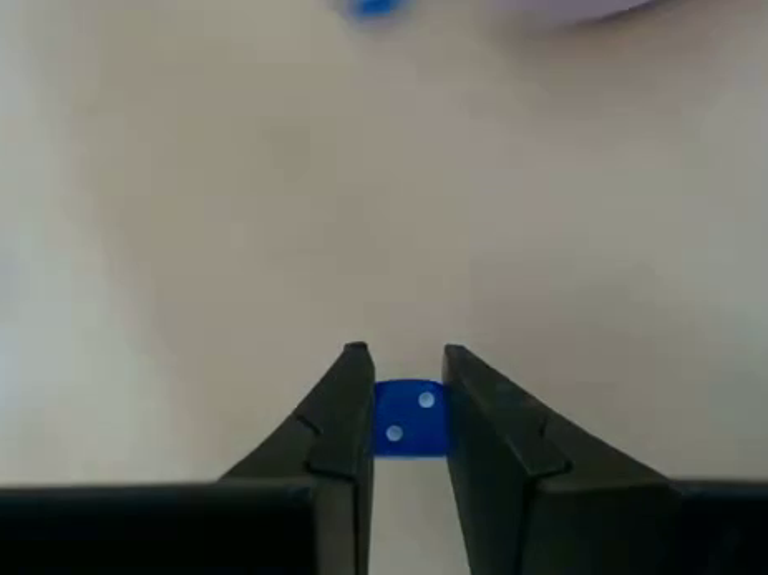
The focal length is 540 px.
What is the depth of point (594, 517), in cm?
4.9
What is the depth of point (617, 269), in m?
0.12
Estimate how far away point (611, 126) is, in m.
0.12
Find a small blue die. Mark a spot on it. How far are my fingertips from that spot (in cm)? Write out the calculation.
Where the fingertips would meet: pixel (412, 369), depth ≈ 10.9 cm
Small blue die: pixel (408, 418), depth ≈ 9.4 cm
Ahead = object depth - fingertip depth = 9.4 - 10.9 = -1.5 cm
Right of the fingertips ≈ -0.2 cm
Down from the fingertips ≈ 0.6 cm
Distance = √(ahead² + right² + down²) = √((-1.5)² + (-0.2)² + 0.6²) = 1.6 cm
